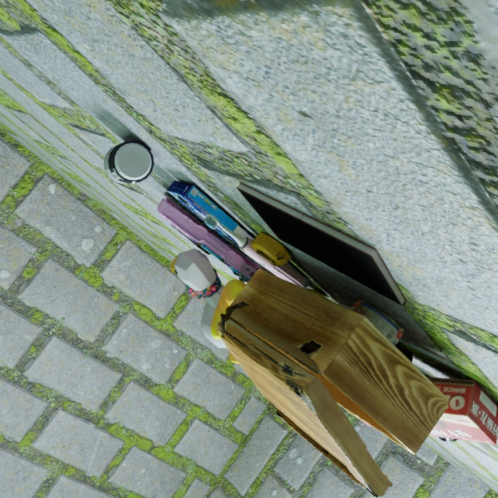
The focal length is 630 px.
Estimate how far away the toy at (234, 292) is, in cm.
111.5
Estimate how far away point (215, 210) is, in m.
1.031
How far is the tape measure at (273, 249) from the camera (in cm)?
97.8
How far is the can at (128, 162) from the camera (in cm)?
100.8
